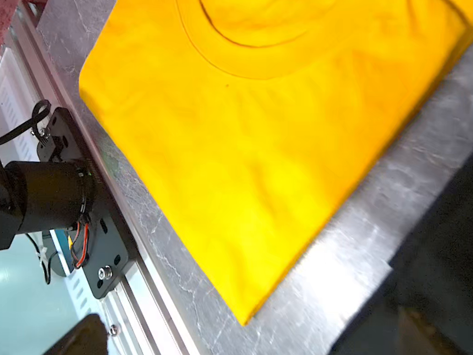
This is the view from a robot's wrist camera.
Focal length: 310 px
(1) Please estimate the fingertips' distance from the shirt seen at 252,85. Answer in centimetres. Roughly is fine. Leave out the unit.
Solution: 16
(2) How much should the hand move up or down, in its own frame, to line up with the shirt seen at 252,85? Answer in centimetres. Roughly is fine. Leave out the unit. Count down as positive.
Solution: -3
